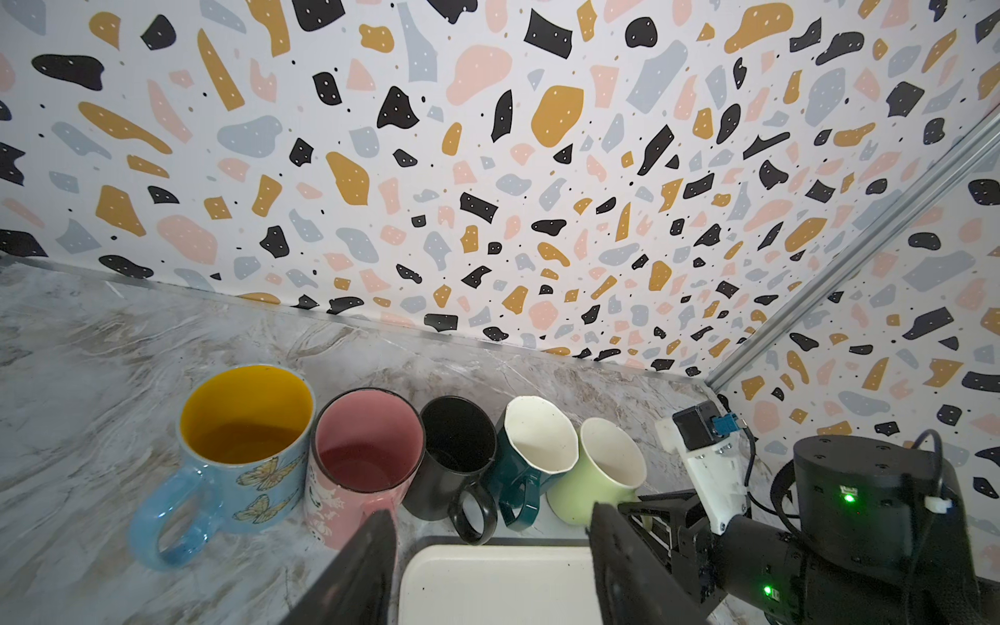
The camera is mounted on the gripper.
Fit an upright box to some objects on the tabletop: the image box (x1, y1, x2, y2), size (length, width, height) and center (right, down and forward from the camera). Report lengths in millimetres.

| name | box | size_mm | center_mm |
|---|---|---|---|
| blue mug | [129, 365, 315, 570] | [121, 84, 116] | [-203, 124, 269] |

